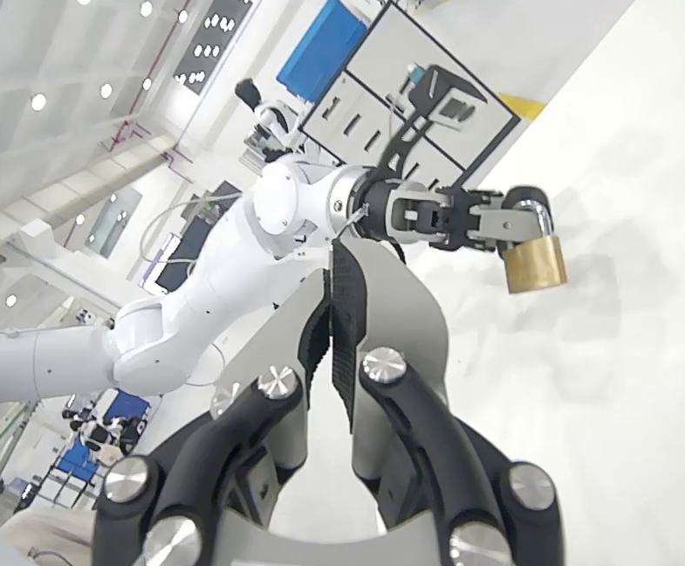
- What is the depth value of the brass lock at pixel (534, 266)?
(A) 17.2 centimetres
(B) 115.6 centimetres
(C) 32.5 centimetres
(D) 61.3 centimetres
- (C)
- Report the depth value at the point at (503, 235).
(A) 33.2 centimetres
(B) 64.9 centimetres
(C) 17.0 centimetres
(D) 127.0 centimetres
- (A)
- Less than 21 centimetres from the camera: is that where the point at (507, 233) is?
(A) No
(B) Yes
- (A)
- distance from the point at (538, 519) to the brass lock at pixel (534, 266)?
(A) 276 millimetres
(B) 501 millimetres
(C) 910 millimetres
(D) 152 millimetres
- (A)
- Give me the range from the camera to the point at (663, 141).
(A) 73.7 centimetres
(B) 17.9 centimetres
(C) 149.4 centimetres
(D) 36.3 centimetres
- (D)
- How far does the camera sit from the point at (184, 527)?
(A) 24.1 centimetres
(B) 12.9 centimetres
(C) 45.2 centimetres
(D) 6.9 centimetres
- (D)
